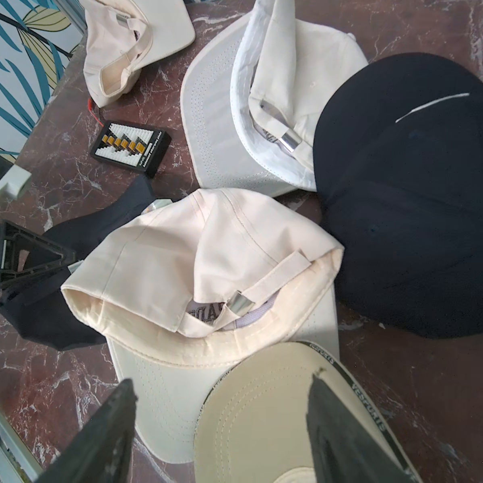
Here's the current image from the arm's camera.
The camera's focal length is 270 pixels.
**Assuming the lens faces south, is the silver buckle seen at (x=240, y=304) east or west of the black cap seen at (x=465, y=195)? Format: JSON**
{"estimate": "east"}

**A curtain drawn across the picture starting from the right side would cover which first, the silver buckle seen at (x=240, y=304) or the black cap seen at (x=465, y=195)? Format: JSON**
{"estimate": "the black cap"}

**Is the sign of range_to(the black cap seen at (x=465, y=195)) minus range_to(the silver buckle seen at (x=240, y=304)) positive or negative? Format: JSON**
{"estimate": "negative"}

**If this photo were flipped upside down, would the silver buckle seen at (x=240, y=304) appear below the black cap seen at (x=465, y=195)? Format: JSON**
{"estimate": "no"}

